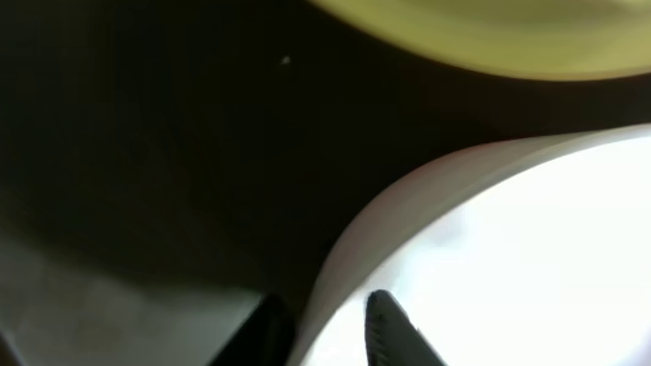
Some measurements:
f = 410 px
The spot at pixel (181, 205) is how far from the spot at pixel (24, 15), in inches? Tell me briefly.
That's roughly 2.0 in.
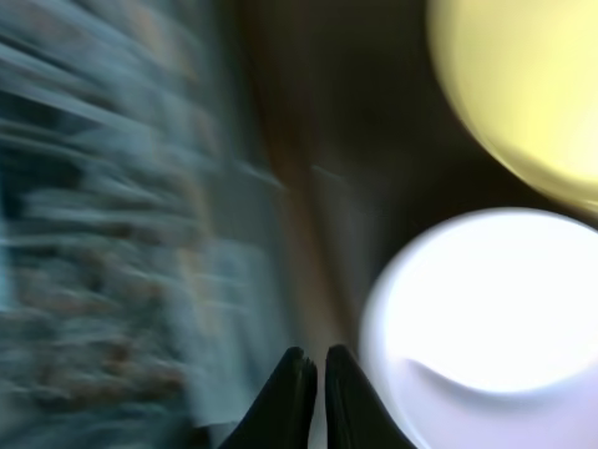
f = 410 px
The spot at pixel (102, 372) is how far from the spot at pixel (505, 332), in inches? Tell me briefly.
That's roughly 9.6 in.
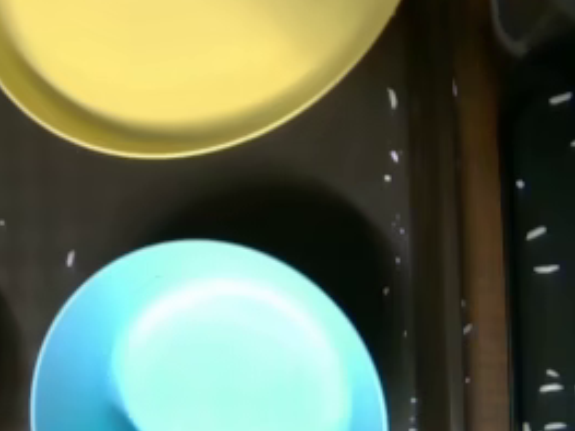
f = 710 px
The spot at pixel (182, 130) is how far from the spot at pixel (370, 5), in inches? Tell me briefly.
That's roughly 3.2 in.
